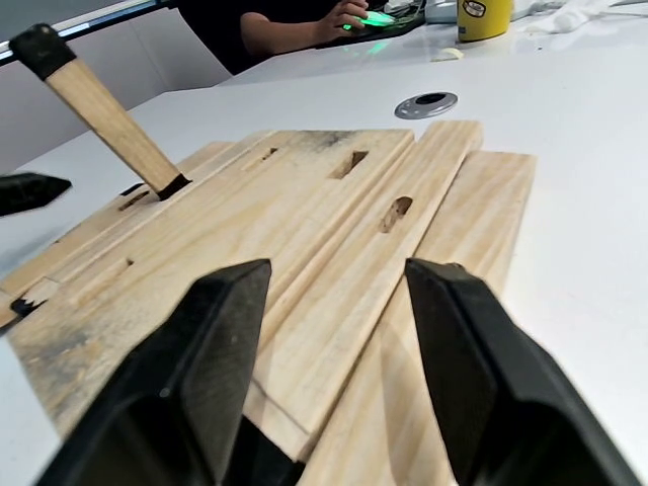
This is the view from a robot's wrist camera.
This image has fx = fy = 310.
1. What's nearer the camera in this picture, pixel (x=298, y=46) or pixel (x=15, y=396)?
pixel (x=15, y=396)
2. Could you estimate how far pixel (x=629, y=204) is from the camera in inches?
6.0
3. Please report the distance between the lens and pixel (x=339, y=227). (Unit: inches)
6.4
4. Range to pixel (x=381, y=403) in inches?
3.8
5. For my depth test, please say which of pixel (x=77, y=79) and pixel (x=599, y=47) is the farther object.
pixel (x=599, y=47)
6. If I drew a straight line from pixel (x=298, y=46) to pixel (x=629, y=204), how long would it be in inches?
32.8
